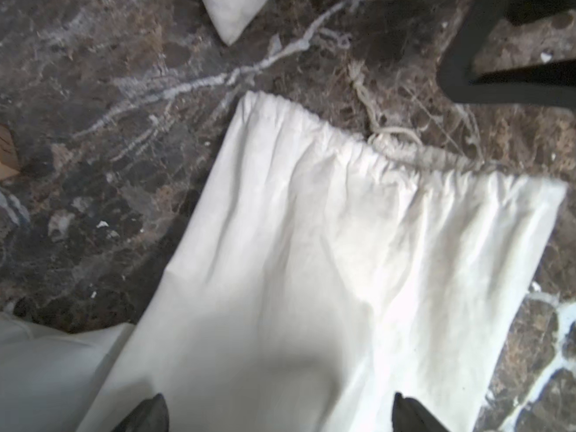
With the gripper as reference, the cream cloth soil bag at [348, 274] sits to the right.
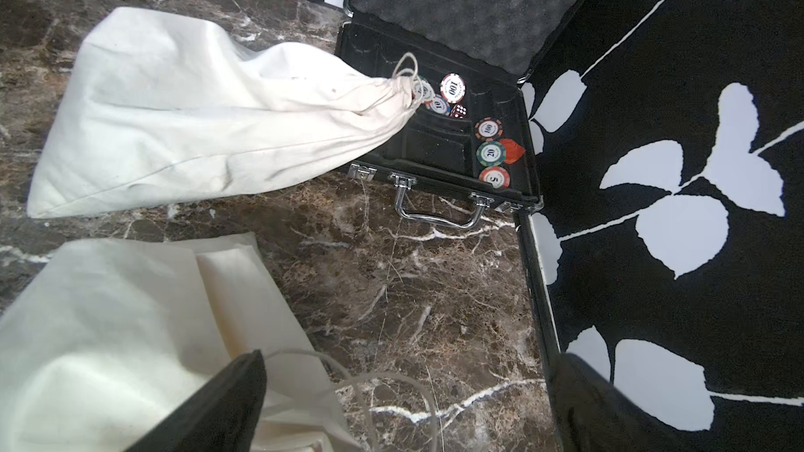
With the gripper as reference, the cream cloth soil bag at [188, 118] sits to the left.
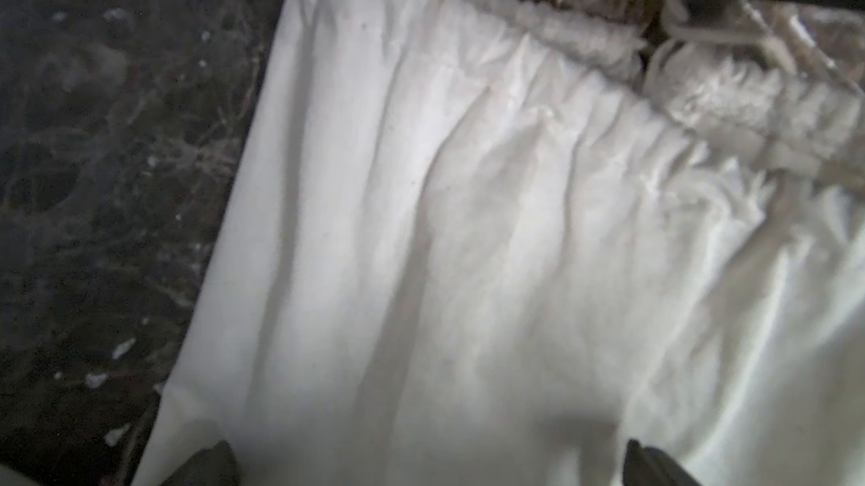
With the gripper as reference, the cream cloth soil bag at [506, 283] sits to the right.
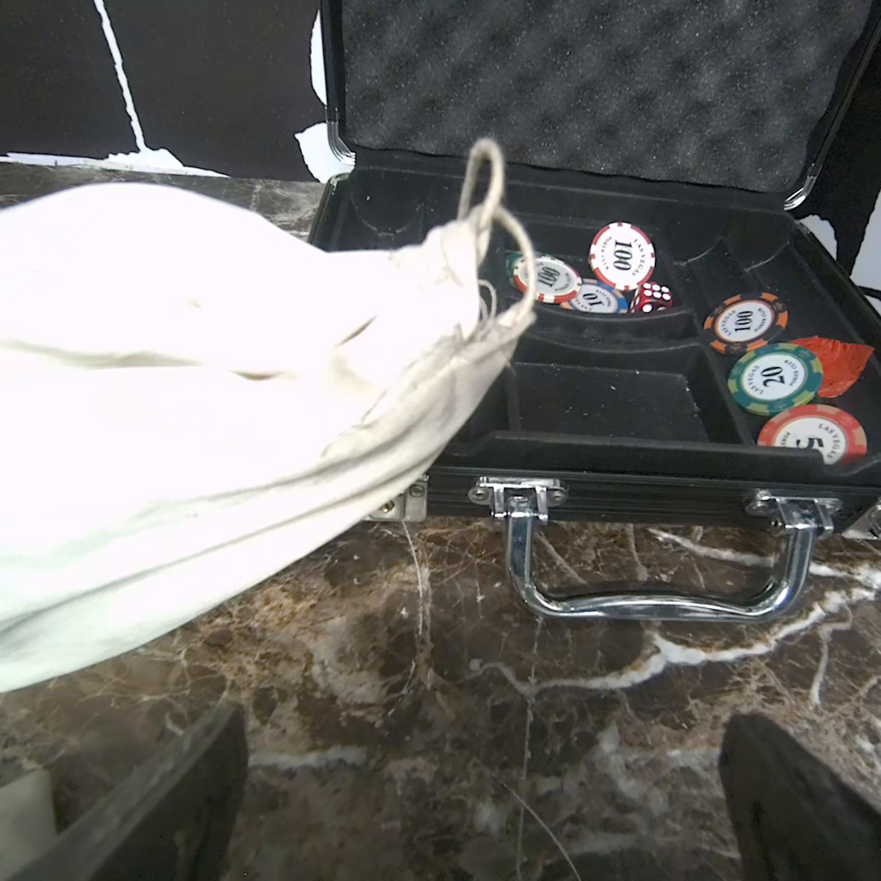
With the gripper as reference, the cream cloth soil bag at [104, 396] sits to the left.
